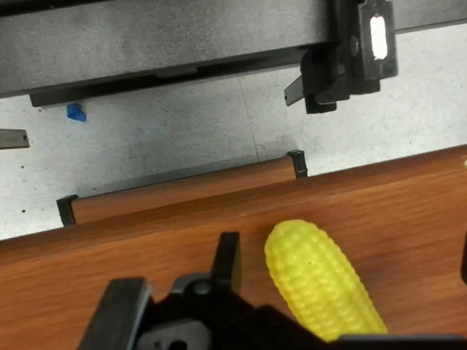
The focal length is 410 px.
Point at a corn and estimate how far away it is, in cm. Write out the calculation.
Location: (319, 276)
Opposite edges: (287, 306), (352, 266)
Apparent size = sqrt((352 - 287)^2 + (306 - 266)^2) = 76 px
Physical size: about 3.5 cm
Depth = focal length * physical size / apparent size = 410 * 3.5 / 76 = 18.9 cm
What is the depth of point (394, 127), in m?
1.10
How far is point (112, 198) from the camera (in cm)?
92.5
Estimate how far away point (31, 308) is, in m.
0.19
